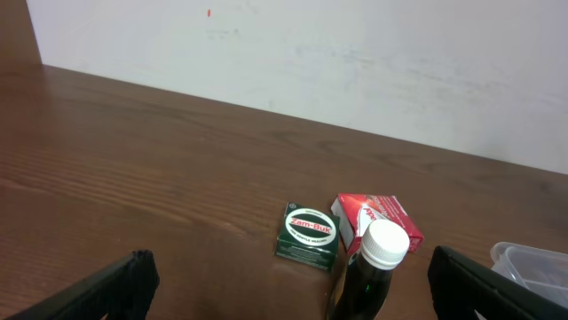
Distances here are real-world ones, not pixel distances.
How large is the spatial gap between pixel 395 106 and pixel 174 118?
0.42m

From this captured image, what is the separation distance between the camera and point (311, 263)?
0.971 ft

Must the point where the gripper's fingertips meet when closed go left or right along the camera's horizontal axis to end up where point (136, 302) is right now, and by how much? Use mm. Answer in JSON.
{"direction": "left", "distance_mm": 43}

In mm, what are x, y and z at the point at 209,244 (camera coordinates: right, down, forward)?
(-79, 86, 297)

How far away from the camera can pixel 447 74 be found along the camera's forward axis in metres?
0.53

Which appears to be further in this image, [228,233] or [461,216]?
[461,216]

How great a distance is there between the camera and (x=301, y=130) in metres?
0.56

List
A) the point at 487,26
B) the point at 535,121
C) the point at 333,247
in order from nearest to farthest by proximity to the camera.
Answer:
the point at 333,247
the point at 487,26
the point at 535,121

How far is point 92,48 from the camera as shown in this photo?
573 mm

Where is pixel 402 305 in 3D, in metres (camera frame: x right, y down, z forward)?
(0.113, 0.140, 0.278)

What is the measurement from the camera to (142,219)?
12.17 inches

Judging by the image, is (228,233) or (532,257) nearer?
(532,257)

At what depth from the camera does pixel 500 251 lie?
0.22 metres

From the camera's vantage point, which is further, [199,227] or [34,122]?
[34,122]

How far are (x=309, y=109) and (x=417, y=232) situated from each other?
0.34 meters

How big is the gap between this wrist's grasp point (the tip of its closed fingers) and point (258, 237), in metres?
0.23

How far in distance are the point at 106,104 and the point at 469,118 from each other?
0.69 meters

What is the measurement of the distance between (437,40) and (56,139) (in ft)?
2.06

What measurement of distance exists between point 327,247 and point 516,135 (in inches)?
21.04

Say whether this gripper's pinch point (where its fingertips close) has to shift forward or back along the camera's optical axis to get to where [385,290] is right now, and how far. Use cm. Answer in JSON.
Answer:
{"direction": "forward", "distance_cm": 10.9}

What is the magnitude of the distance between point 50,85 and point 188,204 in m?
0.42

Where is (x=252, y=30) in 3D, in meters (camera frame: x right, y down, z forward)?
(-0.061, -0.238, 0.525)

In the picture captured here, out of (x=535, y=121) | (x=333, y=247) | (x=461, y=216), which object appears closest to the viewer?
(x=333, y=247)

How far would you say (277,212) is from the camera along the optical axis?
1.173 feet

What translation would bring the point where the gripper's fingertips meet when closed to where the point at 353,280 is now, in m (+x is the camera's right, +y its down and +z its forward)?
(0.049, 0.051, 0.109)

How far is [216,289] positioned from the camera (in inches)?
10.13

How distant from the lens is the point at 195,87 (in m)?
0.59
